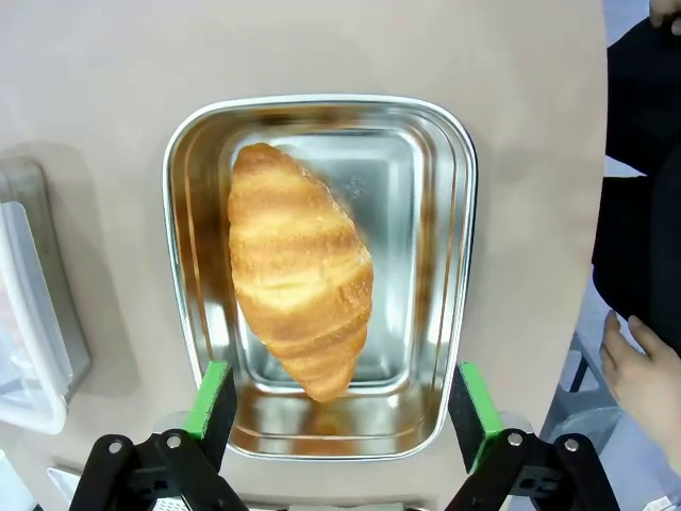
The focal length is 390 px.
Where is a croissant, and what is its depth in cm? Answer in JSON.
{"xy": [301, 282], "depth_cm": 16.5}
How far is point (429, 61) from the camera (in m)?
0.179
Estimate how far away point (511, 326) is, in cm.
23.1
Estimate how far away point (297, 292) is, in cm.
16.6
